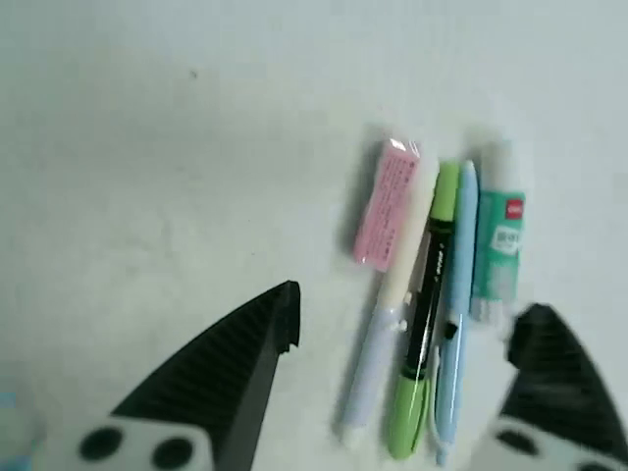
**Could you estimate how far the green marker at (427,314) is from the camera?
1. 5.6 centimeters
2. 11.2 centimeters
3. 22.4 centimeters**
3. 22.4 centimeters

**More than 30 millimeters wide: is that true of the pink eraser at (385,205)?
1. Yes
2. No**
2. No

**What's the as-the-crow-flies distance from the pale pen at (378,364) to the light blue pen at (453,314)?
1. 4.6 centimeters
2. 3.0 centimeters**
1. 4.6 centimeters

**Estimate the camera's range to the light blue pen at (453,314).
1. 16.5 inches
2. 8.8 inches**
2. 8.8 inches

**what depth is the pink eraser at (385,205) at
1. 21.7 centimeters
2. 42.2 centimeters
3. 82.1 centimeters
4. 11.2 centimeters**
1. 21.7 centimeters

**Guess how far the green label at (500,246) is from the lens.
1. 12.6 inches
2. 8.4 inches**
2. 8.4 inches

